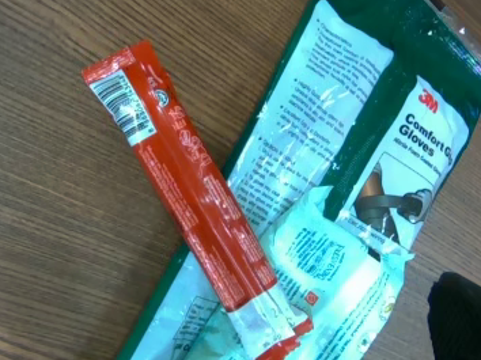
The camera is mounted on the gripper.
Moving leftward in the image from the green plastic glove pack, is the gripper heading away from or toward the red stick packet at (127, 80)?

toward

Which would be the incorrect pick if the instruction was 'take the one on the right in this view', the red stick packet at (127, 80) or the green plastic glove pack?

the red stick packet

